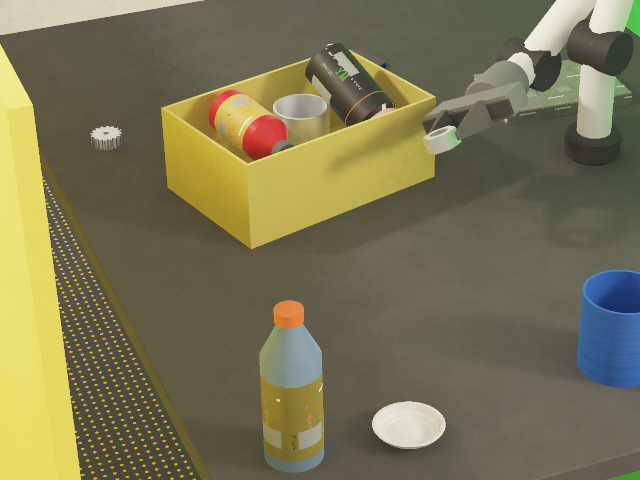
- Is the gear or the bowl the nearer one?
- the bowl
- What depth would a depth sensor at the camera report for the nut? No need to be exact. Don't use digits.
- one hundred ninety-six centimetres
- is the bottle seen at (248, 125) over 10 centimetres wide
Answer yes or no.
- no
- Looking at the bowl, how wide is it? No need to be exact. Don't use digits.
- eight centimetres
- Work out how far the bottle seen at (248, 125) is from the camera's viewpoint. No need to be exact. Don't use digits.
- two hundred six centimetres
